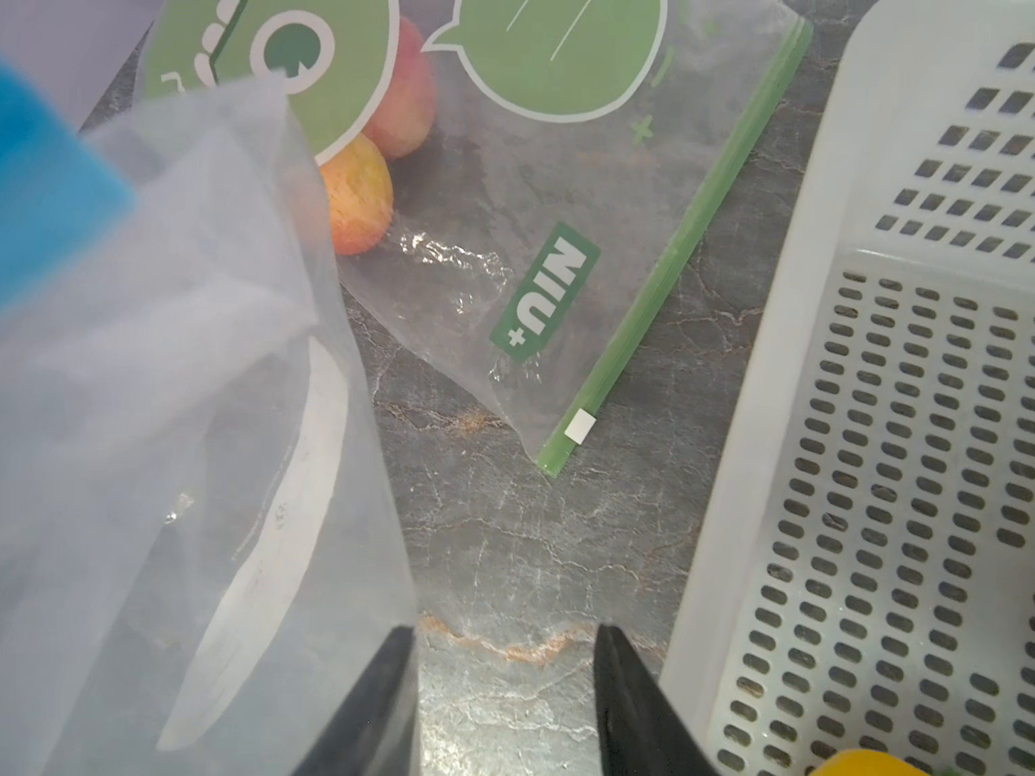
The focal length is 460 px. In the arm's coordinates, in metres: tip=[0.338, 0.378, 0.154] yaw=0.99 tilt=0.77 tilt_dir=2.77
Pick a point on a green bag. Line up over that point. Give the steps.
Green bag: pixel (588, 211)
Spot straight below the gripper: (558, 591)
Offset right in the picture ≈ 0.022 m
Offset up in the picture ≈ 0.170 m
Picture right, in the arm's axes = (cos(yaw), sin(yaw)) = (cos(0.99), sin(0.99)) = (0.549, 0.836)
Picture up, in the arm's axes = (-sin(yaw), cos(yaw)) = (-0.836, 0.549)
Move = offset right × picture right + offset up × picture up = 0.022 × (0.549, 0.836) + 0.170 × (-0.836, 0.549) = (-0.130, 0.112) m
Target = tip + move = (0.338, 0.378) + (-0.130, 0.112) = (0.208, 0.490) m
Distance to move = √((-0.130)² + 0.112²) = 0.172 m
Lined up before the move (within 0.02 m)? 0.172 ≥ 0.02, so no
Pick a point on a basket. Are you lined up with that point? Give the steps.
Basket: pixel (758, 495)
Spot straight below the gripper: (558, 591)
Offset right in the picture ≈ 0.064 m
Offset up in the picture ≈ 0.034 m
Picture right, in the arm's axes = (cos(yaw), sin(yaw)) = (cos(0.99), sin(0.99)) = (0.549, 0.836)
Picture up, in the arm's axes = (-sin(yaw), cos(yaw)) = (-0.836, 0.549)
Move = offset right × picture right + offset up × picture up = 0.064 × (0.549, 0.836) + 0.034 × (-0.836, 0.549) = (0.007, 0.072) m
Target = tip + move = (0.338, 0.378) + (0.007, 0.072) = (0.345, 0.450) m
Distance to move = √(0.007² + 0.072²) = 0.072 m
Lined up (within 0.02 m)? 0.072 ≥ 0.02, so no
